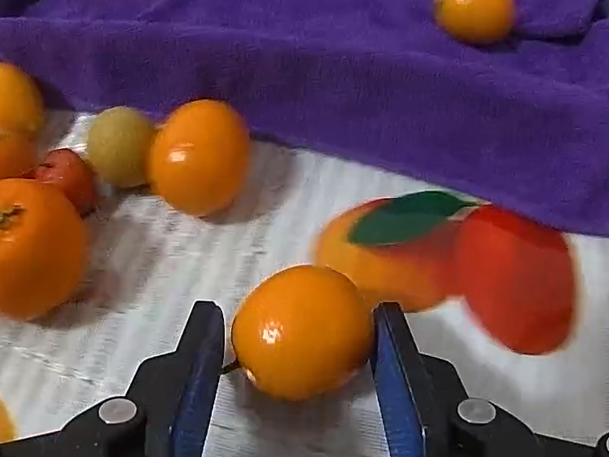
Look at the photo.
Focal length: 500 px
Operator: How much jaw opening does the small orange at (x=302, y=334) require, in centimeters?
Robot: Roughly 3.0cm.
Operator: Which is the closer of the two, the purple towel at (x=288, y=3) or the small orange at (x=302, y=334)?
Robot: That would be the small orange.
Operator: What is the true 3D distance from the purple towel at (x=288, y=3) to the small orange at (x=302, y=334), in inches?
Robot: Roughly 7.1in in a straight line.
